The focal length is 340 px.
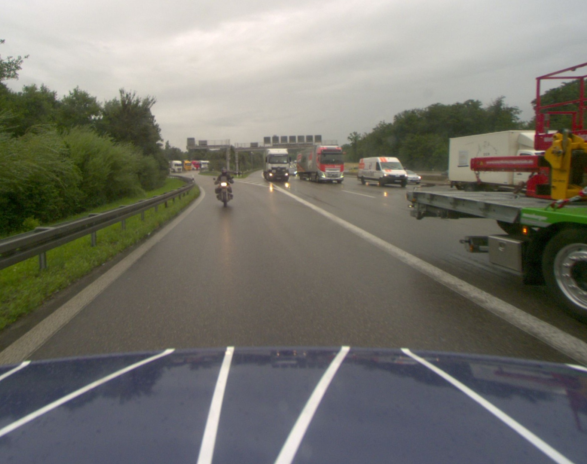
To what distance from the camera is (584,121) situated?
147 inches

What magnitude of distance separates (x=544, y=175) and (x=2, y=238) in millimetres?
14557

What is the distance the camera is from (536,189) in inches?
195

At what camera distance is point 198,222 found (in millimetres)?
11250

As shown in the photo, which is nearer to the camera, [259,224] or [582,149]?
[582,149]

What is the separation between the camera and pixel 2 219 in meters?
10.8

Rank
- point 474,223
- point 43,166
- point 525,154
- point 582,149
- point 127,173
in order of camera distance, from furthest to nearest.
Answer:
point 127,173 → point 43,166 → point 525,154 → point 582,149 → point 474,223

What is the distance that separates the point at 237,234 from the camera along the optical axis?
887 centimetres

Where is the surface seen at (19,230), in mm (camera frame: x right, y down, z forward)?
(-10437, 71, 11443)

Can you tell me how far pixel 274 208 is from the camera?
1415 cm

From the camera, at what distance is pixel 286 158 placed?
40.6 m

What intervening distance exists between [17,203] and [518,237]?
14379mm

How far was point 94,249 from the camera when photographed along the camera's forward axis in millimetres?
6776

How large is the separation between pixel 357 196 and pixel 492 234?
1475cm

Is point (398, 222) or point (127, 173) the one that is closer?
point (398, 222)

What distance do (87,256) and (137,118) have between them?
29.9 meters

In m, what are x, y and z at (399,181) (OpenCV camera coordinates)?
(8.23, -4.22, 29.29)

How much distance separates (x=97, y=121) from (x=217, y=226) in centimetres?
2680

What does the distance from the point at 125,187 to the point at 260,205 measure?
42.1 ft

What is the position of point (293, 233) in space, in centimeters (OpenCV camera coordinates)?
(-7, 3, 894)

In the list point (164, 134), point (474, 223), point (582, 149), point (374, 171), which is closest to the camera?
point (474, 223)

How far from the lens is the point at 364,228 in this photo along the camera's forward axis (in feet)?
31.5
